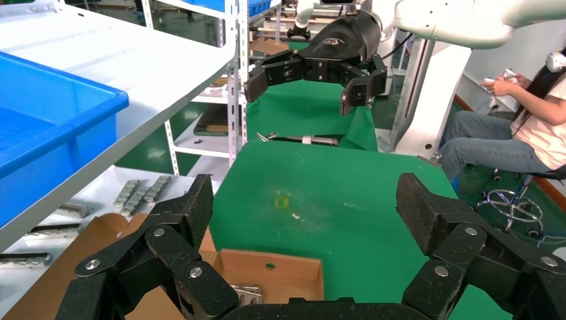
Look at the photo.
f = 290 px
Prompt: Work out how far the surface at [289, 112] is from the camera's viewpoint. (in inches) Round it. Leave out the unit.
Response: 53

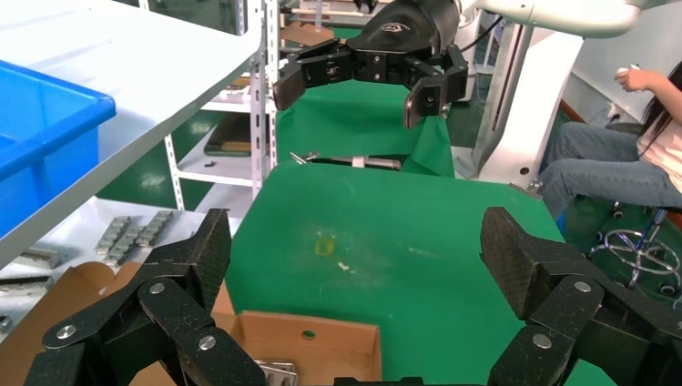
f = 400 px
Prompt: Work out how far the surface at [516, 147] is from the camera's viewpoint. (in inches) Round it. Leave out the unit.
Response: 74

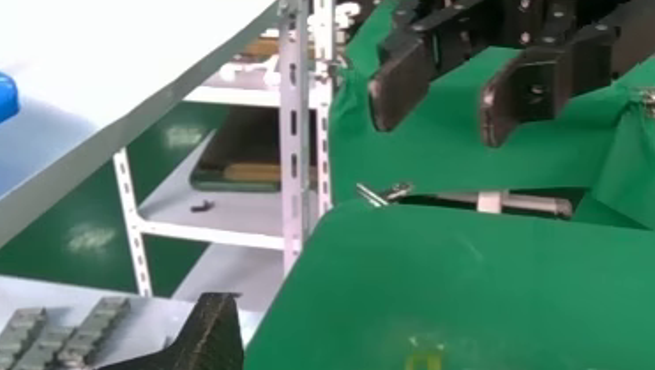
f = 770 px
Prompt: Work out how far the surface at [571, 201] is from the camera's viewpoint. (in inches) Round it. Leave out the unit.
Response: 56

